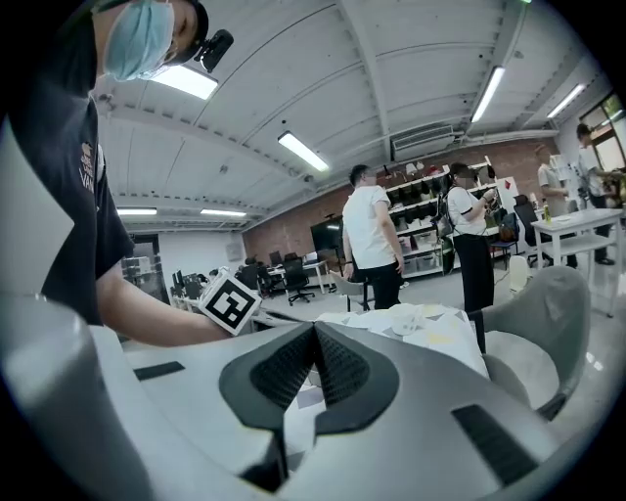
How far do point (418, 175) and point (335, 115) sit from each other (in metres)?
1.92

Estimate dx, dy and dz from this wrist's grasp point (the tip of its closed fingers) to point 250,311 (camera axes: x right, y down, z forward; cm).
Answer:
(-8.2, 3.5, 8.1)

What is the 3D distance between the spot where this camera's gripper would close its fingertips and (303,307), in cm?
303.3

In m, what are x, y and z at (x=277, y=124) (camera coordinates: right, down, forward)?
(-0.545, -1.799, 1.733)

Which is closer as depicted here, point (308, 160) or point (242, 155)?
point (242, 155)

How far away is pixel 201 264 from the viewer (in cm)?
409.2

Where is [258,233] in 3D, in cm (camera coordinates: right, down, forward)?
(-201.7, -54.9, 508.6)

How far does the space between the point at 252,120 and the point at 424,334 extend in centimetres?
263.3

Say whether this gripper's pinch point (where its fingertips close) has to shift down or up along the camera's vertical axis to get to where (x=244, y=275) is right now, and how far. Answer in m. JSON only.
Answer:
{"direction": "down", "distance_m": 0.409}

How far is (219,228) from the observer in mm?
4516

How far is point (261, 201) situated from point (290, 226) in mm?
1183

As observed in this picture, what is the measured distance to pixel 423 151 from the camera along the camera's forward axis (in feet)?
8.00

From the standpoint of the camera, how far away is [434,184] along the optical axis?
2206 millimetres

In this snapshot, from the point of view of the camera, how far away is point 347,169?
3.45 meters

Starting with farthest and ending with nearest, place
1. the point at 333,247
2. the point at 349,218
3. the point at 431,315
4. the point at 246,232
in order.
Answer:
the point at 246,232
the point at 333,247
the point at 349,218
the point at 431,315

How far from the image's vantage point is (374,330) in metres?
0.55

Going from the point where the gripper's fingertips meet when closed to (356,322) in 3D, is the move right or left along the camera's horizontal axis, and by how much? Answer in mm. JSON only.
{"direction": "right", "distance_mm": 205}

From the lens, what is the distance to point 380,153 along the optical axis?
2.92 m

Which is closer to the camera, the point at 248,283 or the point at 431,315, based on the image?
the point at 431,315

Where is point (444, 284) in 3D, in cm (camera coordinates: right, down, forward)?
(220.0, 60.5, 198.9)

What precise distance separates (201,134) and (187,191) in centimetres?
175.6

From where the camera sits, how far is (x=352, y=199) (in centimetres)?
106.2

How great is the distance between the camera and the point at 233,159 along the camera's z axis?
2.18 metres

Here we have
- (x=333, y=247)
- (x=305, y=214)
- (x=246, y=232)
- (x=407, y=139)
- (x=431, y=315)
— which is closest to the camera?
(x=431, y=315)

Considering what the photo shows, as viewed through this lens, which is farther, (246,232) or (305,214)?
(246,232)

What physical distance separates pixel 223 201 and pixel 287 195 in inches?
71.24

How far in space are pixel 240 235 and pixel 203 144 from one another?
166.07 inches
